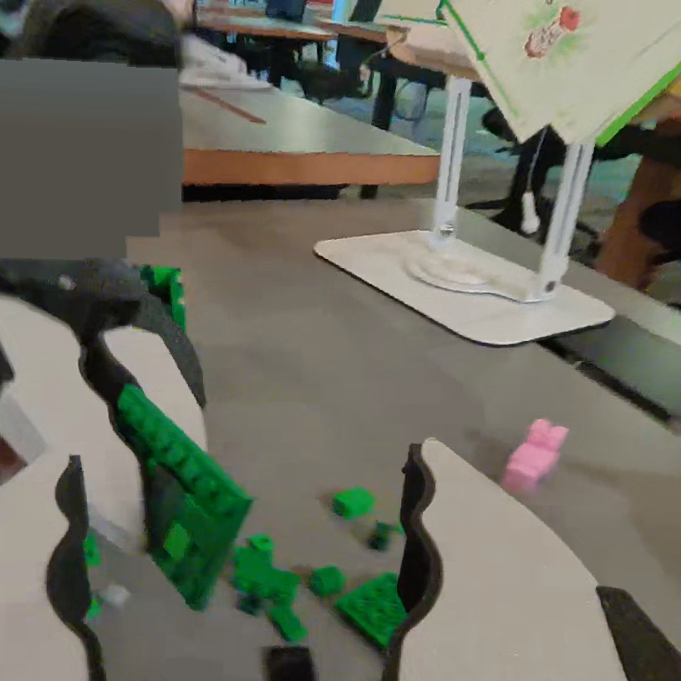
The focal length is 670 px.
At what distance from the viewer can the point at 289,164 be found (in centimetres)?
78.0

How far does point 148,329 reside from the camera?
23.8 centimetres

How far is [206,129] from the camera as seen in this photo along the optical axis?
838 mm

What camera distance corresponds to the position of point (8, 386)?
16.9 centimetres

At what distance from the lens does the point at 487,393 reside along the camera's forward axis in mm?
446

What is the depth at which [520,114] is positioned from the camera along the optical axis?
1.481 ft
